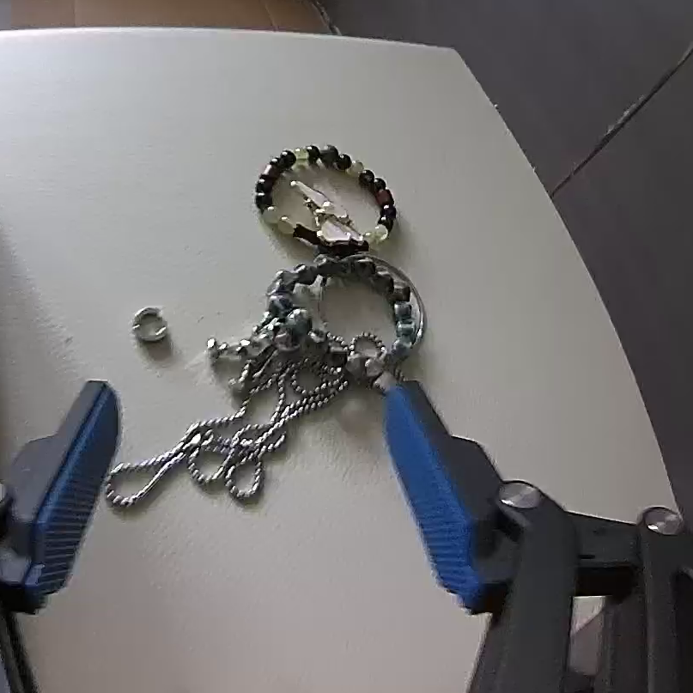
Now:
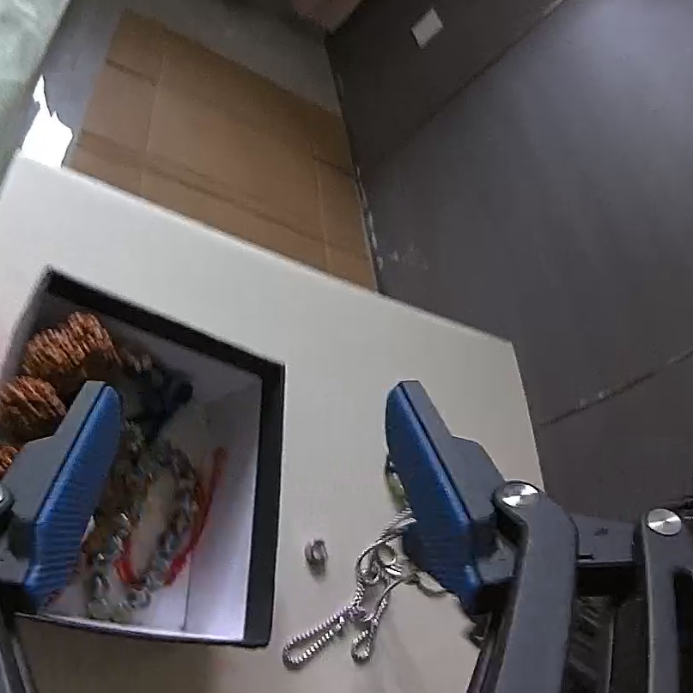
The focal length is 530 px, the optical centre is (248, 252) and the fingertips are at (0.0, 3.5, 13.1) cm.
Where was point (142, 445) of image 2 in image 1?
out of view
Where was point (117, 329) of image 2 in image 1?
out of view
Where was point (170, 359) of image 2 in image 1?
out of view
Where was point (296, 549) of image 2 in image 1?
[124, 324]
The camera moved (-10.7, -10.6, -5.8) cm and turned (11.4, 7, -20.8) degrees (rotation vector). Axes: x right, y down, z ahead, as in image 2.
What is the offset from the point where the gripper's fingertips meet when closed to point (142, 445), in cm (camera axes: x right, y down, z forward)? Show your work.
Match in image 1: out of view, so can't triangulate
Depth by eye: about 20.7 cm
Right of the camera: about -4.4 cm
Down from the camera: about 8.0 cm
Offset = (right, down, depth) - fingertips = (-4.4, 8.0, 20.7) - (0.0, 3.5, 13.1) = (-4.4, 4.5, 7.6) cm
Between the fingers? no
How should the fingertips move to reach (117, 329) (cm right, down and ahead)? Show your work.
Match in image 1: out of view, so can't triangulate
Depth by eye: about 19.2 cm
Right of the camera: about -4.9 cm
Down from the camera: about 2.9 cm
Offset = (right, down, depth) - fingertips = (-4.9, 2.9, 19.2) - (0.0, 3.5, 13.1) = (-4.9, -0.6, 6.1) cm
Between the fingers? no
